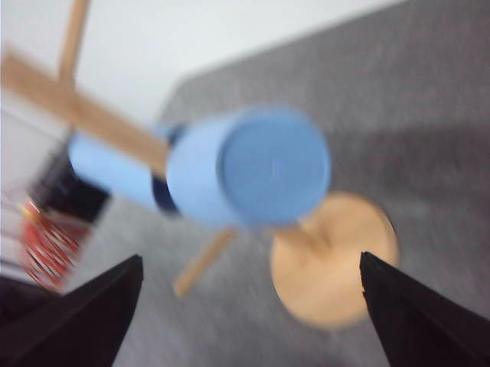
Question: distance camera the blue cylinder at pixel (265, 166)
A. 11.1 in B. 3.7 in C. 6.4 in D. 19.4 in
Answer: C.

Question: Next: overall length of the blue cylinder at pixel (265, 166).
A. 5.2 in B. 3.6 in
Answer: B.

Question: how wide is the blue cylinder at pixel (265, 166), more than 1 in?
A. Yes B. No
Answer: A.

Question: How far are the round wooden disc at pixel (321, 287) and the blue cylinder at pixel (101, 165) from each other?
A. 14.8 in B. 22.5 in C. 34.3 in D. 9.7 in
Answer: D.

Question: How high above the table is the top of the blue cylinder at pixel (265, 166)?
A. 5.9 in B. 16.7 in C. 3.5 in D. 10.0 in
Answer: D.

